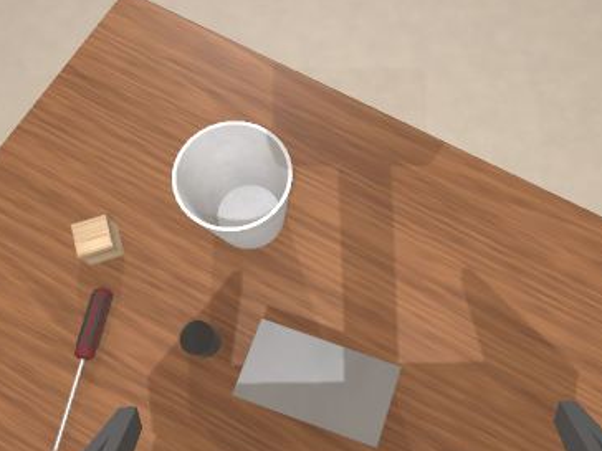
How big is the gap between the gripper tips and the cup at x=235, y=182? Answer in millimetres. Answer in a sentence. The cup at x=235, y=182 sits 384 millimetres from the gripper's fingertips.
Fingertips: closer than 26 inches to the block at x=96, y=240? Yes
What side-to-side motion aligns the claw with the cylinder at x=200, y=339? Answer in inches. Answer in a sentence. Seen from the wrist camera, the cylinder at x=200, y=339 is offset from the fingertips by 4.3 inches left.
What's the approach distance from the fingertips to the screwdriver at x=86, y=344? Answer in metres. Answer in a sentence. Along where the gripper points, the separation between its tips and the screwdriver at x=86, y=344 is 0.254 metres.
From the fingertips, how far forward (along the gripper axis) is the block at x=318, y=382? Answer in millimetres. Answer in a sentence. The fingertips would draw even with the block at x=318, y=382 after a forward move of 184 millimetres.
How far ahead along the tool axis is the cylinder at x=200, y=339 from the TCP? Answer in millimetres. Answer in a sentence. The gripper's remaining advance to be level with the cylinder at x=200, y=339 is 246 millimetres.
